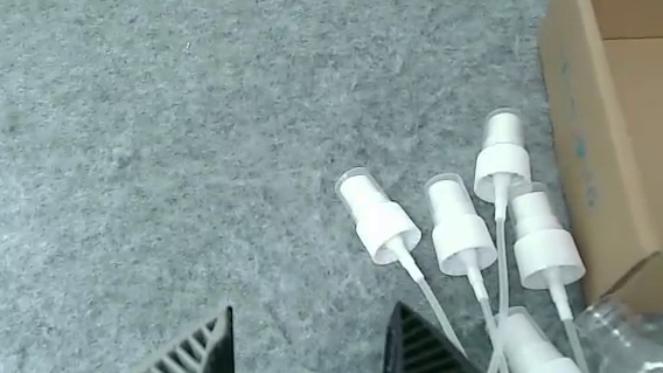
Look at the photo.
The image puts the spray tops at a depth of 193 millimetres.
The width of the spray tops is 19 millimetres.
